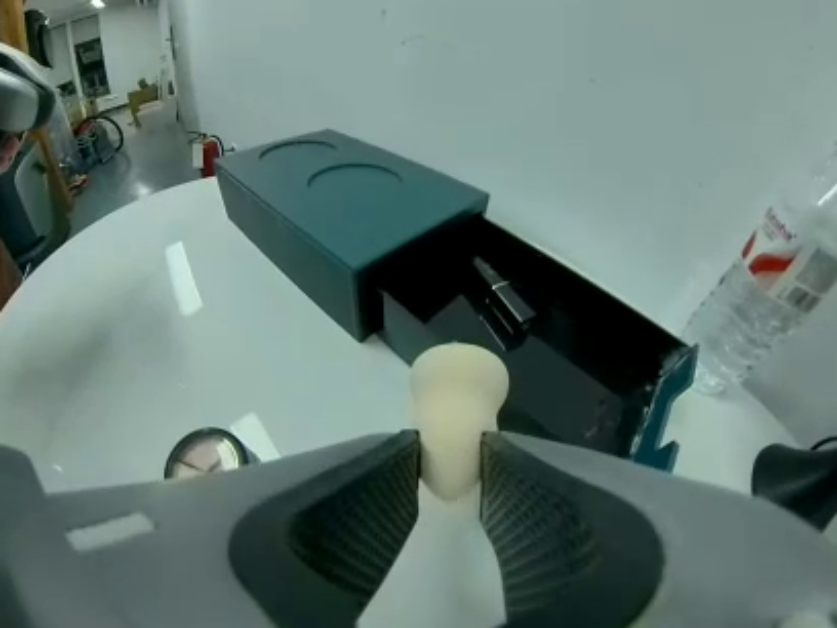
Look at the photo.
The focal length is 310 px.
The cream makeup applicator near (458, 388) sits 11.9cm from the camera.
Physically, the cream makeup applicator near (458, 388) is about 6.1cm in length.
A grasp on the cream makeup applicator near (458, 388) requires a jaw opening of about 3.3cm.
